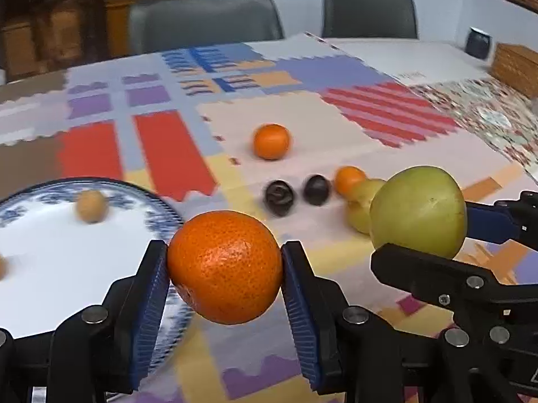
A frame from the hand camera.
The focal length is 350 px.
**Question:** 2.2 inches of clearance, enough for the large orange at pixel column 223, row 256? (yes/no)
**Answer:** Yes

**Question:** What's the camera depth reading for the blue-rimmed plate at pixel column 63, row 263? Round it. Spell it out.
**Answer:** Ten inches

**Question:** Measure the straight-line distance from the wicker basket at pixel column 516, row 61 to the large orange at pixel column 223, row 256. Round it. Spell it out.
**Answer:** Thirty-seven inches

